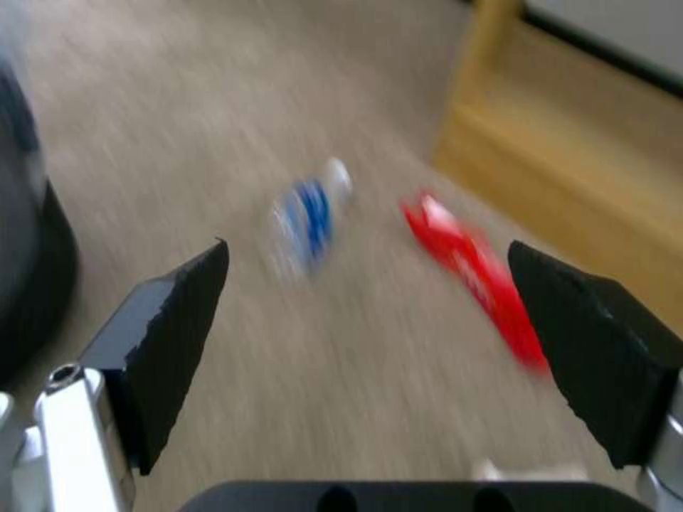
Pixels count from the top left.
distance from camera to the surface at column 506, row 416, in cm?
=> Roughly 35.7 cm
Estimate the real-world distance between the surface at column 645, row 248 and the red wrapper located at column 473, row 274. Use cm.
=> Roughly 23.1 cm
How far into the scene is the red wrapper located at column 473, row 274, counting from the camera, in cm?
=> Roughly 42.0 cm
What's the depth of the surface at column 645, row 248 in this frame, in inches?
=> Roughly 17.0 in
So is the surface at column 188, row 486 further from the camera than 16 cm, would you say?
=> Yes
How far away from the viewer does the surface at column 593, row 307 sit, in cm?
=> Roughly 8.7 cm
